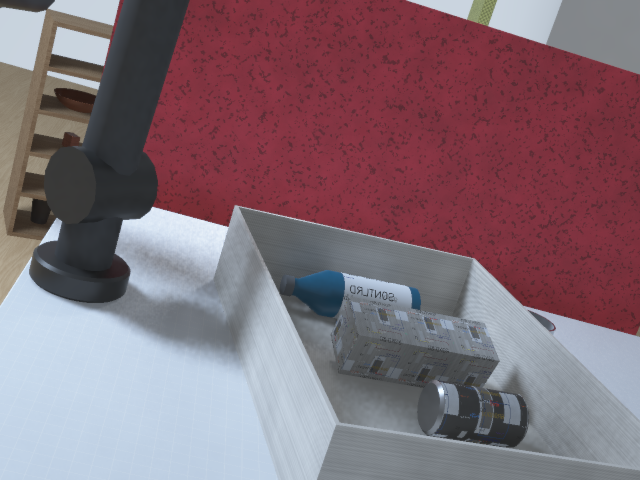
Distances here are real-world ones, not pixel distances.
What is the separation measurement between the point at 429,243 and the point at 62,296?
2.667 feet

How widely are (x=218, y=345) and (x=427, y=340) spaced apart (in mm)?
270

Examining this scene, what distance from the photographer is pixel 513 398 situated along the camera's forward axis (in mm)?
1137

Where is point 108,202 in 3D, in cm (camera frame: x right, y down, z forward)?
(-26.1, -4.6, 115.4)

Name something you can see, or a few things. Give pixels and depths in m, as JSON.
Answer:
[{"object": "bottle", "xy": [337, 288], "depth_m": 1.353}]

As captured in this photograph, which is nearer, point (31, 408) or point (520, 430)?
point (31, 408)

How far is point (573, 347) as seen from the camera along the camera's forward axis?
161.2 cm

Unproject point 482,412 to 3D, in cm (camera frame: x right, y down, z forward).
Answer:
(19.2, 20.4, 110.7)

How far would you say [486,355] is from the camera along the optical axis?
4.063 ft

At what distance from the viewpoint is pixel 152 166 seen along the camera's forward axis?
121.4 centimetres

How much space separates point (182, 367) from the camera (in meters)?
1.103

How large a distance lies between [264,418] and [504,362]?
1.481ft

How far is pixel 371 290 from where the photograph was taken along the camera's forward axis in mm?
1373

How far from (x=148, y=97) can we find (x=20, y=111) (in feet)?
12.077

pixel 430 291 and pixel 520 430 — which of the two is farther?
pixel 430 291

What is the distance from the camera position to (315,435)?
866mm

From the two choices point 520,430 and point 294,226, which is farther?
point 294,226

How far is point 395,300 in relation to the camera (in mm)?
1382
